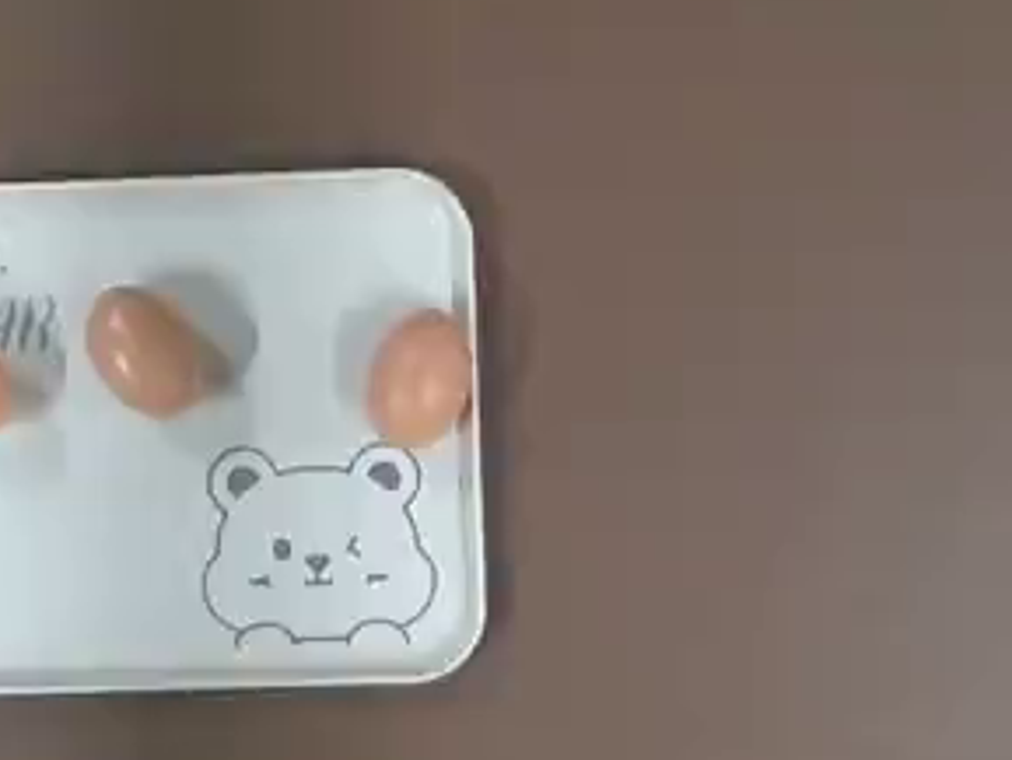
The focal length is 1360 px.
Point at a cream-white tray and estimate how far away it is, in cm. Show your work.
Location: (127, 579)
Edges: (114, 180), (130, 691)
Span in pixels = sqrt((130 - 114)^2 + (691 - 180)^2) = 511 px
Physical span: about 22.5 cm
Depth = focal length * physical span / span in pixels = 1360 * 22.5 / 511 = 59.9 cm
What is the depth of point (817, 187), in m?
0.58
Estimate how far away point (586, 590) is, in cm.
59.5
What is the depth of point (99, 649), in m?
0.60
